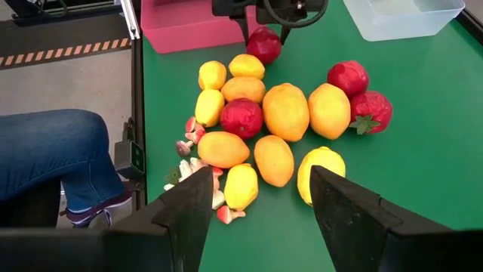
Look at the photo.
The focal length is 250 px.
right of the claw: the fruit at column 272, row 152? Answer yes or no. yes
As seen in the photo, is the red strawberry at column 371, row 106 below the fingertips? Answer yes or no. no
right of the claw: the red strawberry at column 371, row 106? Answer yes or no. yes
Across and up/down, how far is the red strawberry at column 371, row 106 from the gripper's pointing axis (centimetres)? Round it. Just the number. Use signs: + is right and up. (20, -4)
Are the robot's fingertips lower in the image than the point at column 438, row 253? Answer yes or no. no
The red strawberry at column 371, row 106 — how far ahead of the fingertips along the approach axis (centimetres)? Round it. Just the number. 29
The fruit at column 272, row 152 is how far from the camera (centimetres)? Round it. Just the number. 36
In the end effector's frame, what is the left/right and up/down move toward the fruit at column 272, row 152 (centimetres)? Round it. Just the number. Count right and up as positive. (4, -10)
